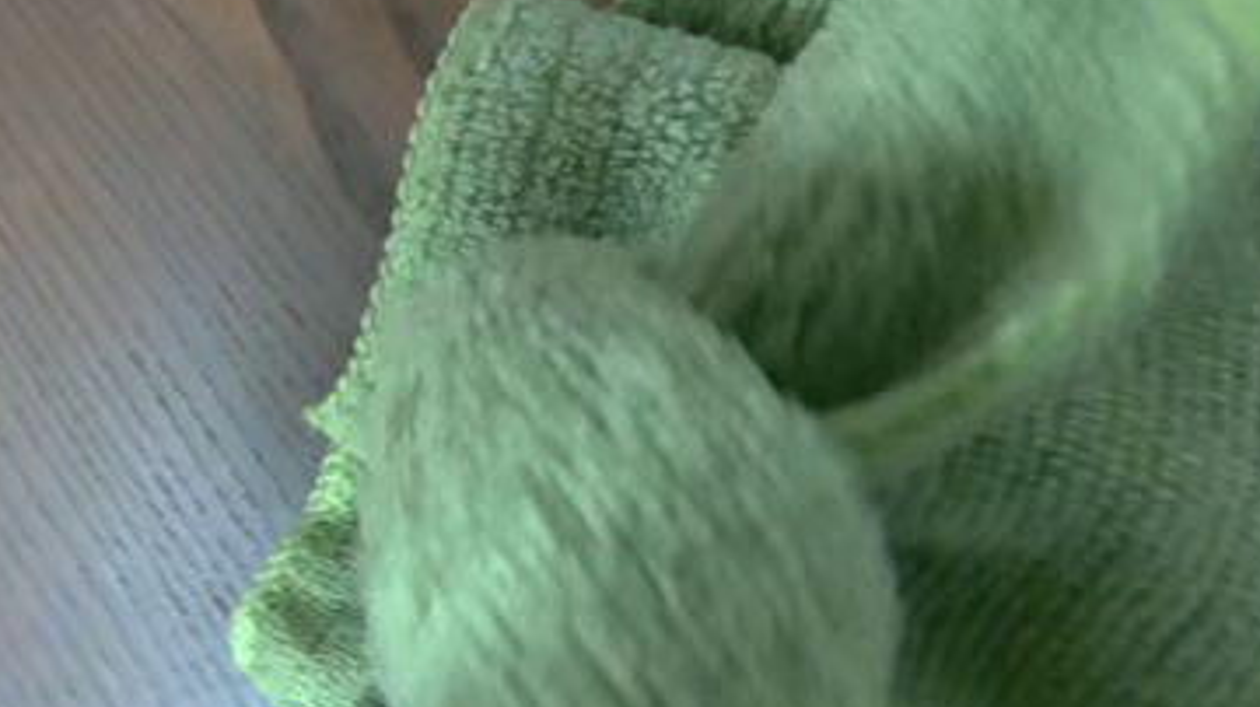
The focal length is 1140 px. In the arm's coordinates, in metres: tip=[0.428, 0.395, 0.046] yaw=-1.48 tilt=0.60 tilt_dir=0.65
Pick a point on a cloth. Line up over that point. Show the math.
Cloth: at (1013, 411)
Where the gripper would land: (711, 538)
Gap right in the image ≈ 0.036 m
Gap up in the image ≈ 0.020 m
Image right, in the arm's axes = (cos(yaw), sin(yaw)) = (cos(-1.48), sin(-1.48)) = (0.091, -0.996)
Image up, in the arm's axes = (-sin(yaw), cos(yaw)) = (0.996, 0.091)
Move = gap right × image right + gap up × image up = 0.036 × (0.091, -0.996) + 0.020 × (0.996, 0.091) = (0.023, -0.034) m
Target = tip + move = (0.428, 0.395) + (0.023, -0.034) = (0.451, 0.361) m
Distance to move = √(0.023² + (-0.034)²) = 0.041 m
Lined up already (within 0.02 m)? 0.041 ≥ 0.02, so no
